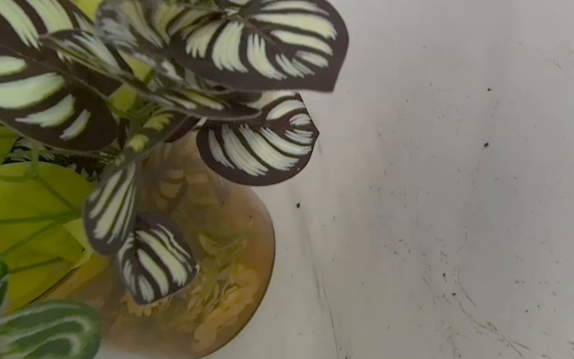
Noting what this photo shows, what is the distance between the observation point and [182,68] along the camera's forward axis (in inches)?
5.14

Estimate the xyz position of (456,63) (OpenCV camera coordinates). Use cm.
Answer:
(14.5, -9.3, 37.0)

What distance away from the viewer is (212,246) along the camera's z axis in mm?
296

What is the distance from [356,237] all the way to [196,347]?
13.5 centimetres

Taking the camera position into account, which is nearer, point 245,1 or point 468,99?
point 245,1

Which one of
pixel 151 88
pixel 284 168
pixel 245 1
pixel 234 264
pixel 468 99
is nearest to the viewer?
pixel 151 88

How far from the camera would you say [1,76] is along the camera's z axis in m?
0.14

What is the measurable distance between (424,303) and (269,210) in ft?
0.48

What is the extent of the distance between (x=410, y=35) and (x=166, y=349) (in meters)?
0.32

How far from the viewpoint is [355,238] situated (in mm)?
342

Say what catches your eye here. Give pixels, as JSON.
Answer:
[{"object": "amber glass vase", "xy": [191, 307]}]

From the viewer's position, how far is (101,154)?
0.16m

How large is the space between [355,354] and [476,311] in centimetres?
8.4

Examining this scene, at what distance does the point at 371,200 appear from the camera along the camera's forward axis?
35.0 cm

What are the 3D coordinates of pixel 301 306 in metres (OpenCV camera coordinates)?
(0.011, 0.087, 0.338)

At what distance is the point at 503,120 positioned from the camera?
13.08 inches

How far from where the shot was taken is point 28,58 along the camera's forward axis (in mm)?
145
